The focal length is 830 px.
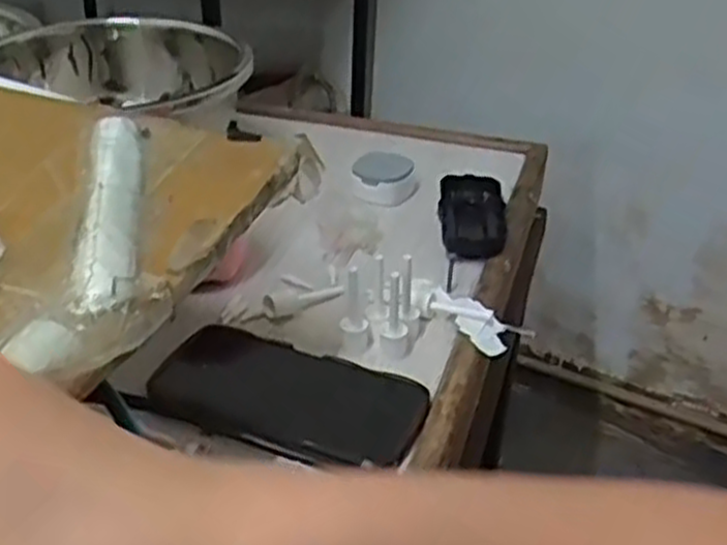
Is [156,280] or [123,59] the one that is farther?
[123,59]

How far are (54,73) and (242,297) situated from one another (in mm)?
319

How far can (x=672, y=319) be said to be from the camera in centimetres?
148.8

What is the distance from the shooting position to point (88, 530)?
0.177 m

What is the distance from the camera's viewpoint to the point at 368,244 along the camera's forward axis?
704 mm

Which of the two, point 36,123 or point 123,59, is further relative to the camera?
point 123,59

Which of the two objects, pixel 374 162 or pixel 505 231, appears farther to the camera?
pixel 374 162

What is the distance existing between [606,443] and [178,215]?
1.365m

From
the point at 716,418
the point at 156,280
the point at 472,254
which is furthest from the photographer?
the point at 716,418

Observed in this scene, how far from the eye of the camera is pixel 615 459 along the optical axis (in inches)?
63.61

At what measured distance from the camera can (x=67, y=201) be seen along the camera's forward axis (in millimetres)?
426

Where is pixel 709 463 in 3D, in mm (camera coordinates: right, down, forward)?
(626, 346, 1521)

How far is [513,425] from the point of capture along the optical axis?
1759 millimetres

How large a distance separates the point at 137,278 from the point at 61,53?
0.487m

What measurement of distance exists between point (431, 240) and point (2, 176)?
0.344 m

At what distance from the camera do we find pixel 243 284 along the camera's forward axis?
64.1 cm

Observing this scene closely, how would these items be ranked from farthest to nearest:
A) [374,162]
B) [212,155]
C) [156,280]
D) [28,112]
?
[374,162], [28,112], [212,155], [156,280]

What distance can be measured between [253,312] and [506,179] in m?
0.356

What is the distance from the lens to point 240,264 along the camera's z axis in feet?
2.116

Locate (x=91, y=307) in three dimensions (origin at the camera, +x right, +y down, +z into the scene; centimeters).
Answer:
(-11.2, 1.5, 34.1)

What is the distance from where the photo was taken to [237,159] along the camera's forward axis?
46.9 centimetres

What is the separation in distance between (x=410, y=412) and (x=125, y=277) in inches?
9.27

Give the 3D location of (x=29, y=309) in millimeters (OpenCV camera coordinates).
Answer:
(-143, 16, 354)
